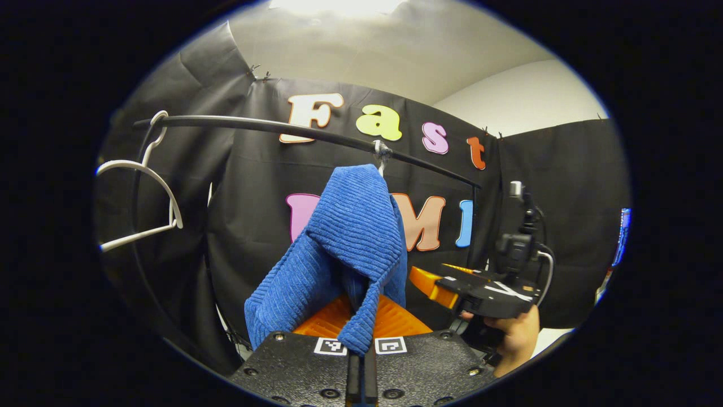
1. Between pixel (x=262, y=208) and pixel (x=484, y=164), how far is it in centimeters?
~124.5 centimeters
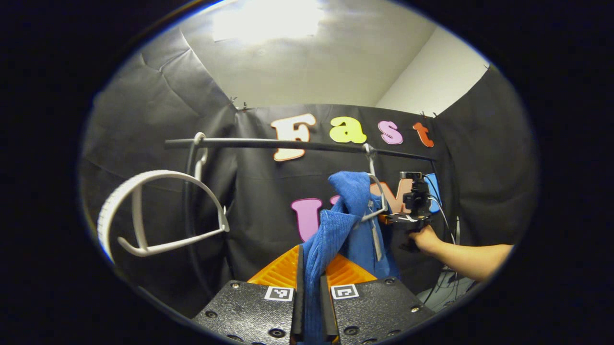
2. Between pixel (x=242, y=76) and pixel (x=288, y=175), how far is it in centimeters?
~174.3 centimeters
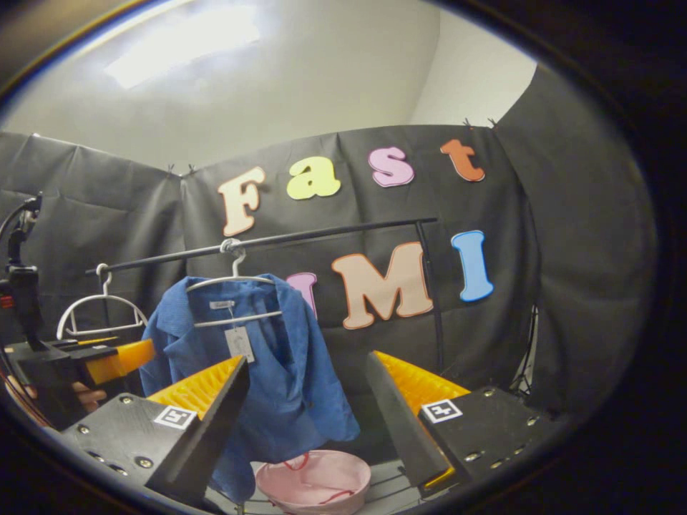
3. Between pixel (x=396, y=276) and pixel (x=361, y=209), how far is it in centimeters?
~32.0 centimeters
